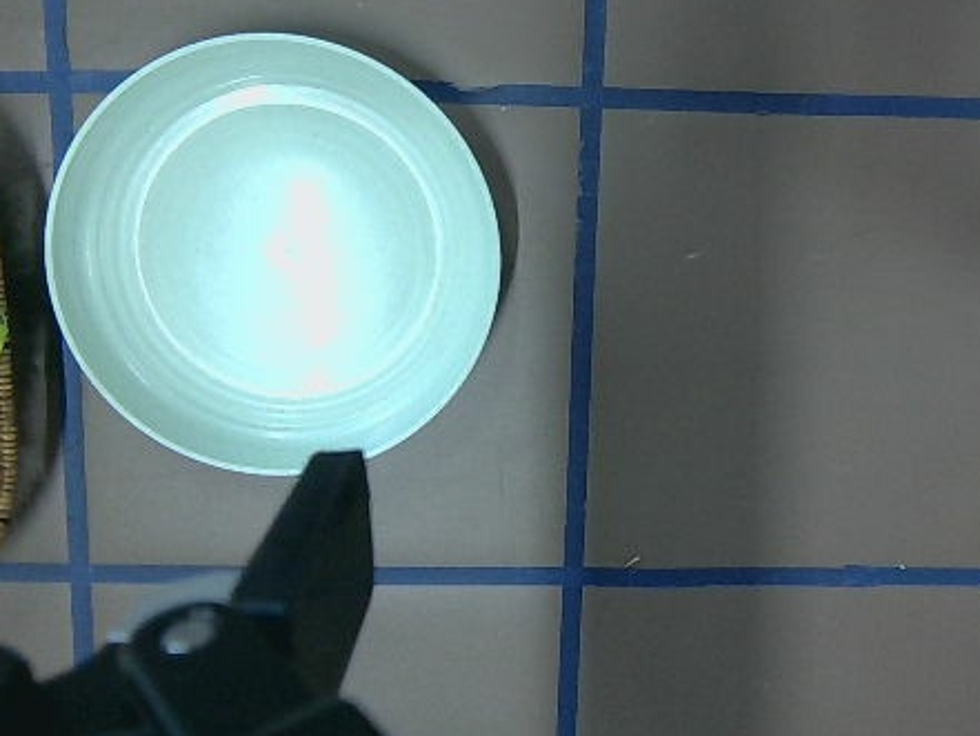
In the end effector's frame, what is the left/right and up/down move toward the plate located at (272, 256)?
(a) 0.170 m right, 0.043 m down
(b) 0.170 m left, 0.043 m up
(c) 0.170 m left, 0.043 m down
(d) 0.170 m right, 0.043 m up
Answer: (c)
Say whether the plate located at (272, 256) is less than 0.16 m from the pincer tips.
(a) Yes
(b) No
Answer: (b)
